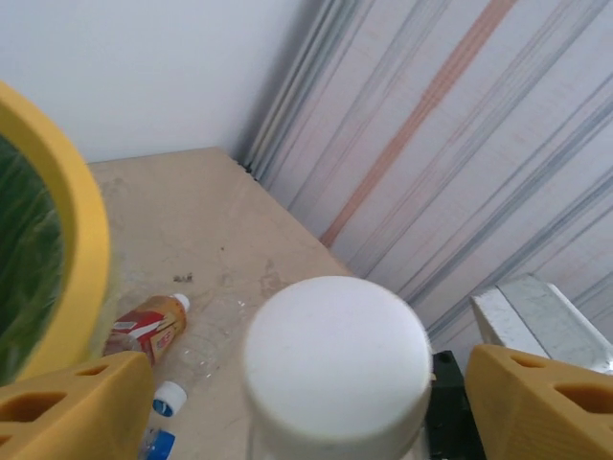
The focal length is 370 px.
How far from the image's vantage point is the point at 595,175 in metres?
0.568

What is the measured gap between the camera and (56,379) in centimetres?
7.7

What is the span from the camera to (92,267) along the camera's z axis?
0.474 feet

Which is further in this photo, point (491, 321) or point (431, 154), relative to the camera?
point (431, 154)

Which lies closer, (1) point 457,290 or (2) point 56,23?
(2) point 56,23

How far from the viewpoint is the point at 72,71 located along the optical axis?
507mm

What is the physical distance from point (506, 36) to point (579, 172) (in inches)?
9.58

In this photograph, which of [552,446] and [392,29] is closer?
[552,446]

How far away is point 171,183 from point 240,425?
439 millimetres

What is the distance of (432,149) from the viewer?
687mm

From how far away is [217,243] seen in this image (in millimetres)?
634

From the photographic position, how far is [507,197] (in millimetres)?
641

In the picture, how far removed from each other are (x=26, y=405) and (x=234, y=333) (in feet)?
1.521

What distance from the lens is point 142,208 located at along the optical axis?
609 millimetres

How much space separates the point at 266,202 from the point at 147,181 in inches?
9.55

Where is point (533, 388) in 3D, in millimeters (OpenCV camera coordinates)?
(42, 29, 67)

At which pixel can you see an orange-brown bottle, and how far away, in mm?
(148, 326), 394 mm

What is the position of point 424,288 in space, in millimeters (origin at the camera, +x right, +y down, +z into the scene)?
(249, 125, 761)
